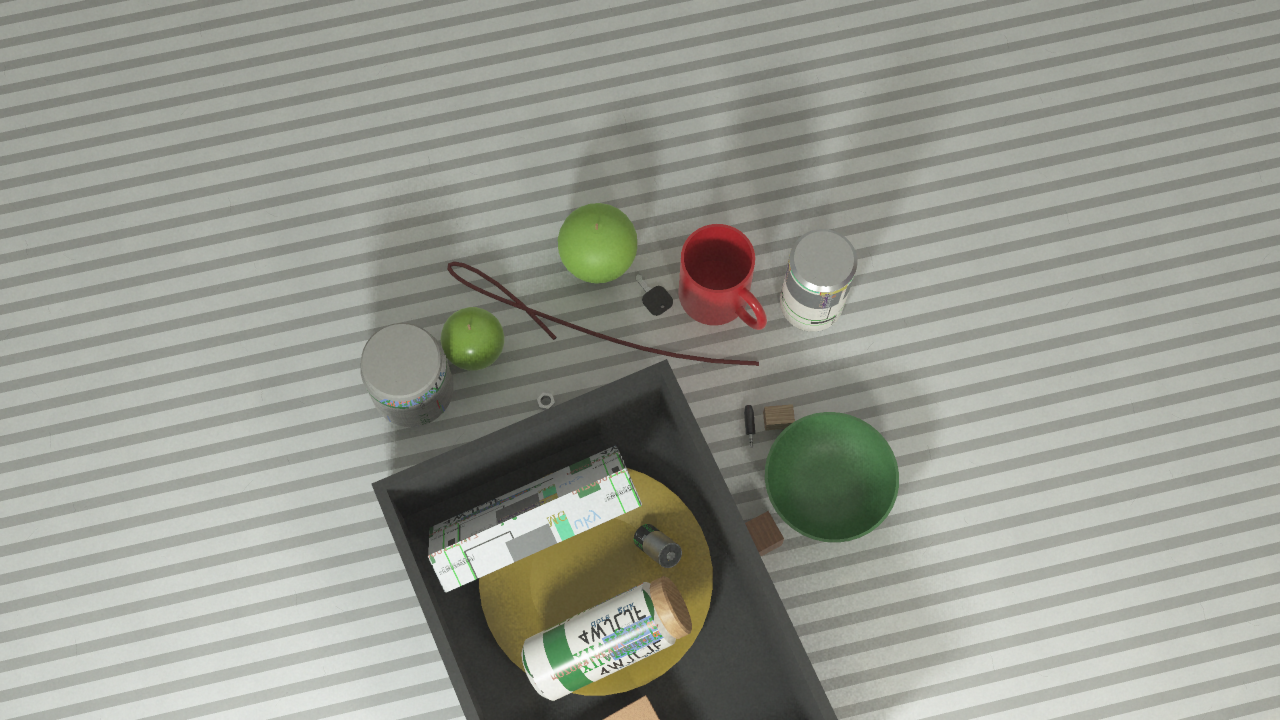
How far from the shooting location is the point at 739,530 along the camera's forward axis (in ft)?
4.918

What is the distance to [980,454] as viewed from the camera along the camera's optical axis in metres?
1.647

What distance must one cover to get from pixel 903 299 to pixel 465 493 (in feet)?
1.619

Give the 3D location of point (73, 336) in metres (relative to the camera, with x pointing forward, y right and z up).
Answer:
(1.685, -0.583, 0.024)

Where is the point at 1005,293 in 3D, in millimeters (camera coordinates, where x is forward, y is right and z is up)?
(1702, 380, 69)

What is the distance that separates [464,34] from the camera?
5.899 feet

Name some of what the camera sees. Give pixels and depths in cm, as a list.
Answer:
- bowl [831, 477]: 163.5 cm

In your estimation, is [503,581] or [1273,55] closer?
[503,581]

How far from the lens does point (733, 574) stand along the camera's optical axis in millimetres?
1604

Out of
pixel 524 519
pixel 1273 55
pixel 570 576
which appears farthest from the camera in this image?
pixel 1273 55

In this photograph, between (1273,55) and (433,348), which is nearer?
(433,348)

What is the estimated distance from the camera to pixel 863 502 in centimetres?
162.2

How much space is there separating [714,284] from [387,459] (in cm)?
38.0

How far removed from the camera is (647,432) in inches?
64.97

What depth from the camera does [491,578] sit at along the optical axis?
1.585 meters

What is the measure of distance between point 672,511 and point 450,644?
26.0 centimetres

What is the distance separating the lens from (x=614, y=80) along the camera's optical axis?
178.0 centimetres

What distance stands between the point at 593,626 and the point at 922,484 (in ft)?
1.233
